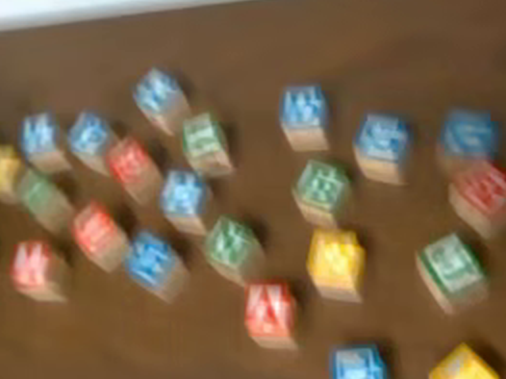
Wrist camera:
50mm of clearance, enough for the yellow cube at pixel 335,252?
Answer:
Yep
